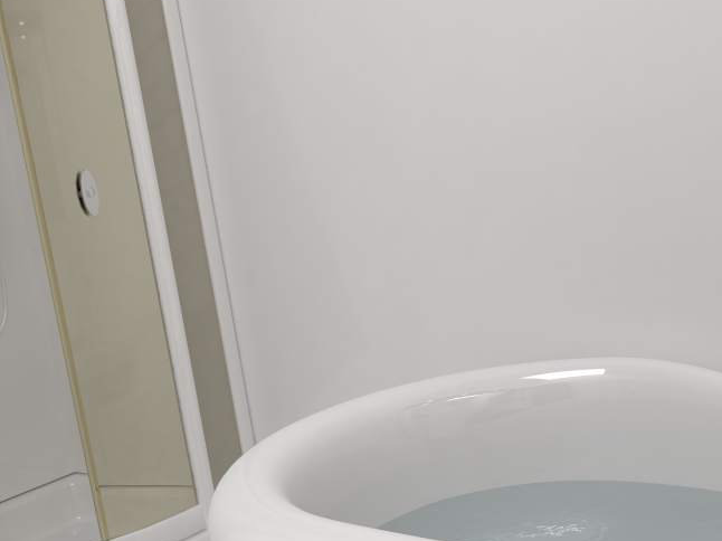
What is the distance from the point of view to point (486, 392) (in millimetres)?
1935

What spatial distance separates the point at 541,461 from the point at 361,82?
96 centimetres

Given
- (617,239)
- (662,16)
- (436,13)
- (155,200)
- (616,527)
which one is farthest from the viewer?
(155,200)

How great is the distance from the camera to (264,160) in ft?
8.29

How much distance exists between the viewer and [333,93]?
2354 mm

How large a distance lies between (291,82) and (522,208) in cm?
69

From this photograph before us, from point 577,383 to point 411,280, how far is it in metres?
0.54

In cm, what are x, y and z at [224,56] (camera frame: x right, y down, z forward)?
(-34, -54, 255)

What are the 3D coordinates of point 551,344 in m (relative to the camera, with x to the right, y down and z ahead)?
(0.41, 0.16, 2.11)

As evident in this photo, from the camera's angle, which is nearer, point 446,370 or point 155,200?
point 446,370

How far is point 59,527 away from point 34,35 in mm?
1612

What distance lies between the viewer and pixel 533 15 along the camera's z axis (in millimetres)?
2002

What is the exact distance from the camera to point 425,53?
85.7 inches

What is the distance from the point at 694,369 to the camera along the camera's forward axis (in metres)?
1.78

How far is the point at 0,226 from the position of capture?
3130 millimetres

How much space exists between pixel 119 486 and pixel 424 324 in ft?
2.71

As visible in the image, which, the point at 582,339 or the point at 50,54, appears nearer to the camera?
the point at 582,339

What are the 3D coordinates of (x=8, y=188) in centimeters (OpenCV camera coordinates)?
(-110, -25, 316)

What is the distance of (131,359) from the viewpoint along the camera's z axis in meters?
2.41

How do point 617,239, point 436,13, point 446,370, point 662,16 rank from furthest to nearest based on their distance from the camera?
point 446,370 > point 436,13 > point 617,239 > point 662,16

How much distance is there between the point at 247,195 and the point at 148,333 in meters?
0.44

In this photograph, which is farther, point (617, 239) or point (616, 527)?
point (617, 239)

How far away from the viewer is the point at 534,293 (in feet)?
6.93
